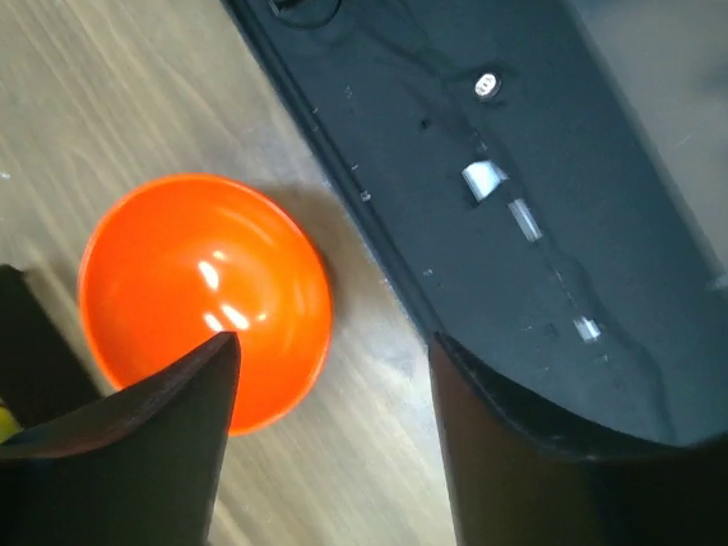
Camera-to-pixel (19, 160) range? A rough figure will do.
~27 cm
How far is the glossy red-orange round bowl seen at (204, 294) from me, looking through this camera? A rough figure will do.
~24 cm
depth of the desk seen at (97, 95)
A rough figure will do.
~26 cm
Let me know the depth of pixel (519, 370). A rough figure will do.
~25 cm
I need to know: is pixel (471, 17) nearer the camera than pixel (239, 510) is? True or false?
True
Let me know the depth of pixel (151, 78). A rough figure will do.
~25 cm
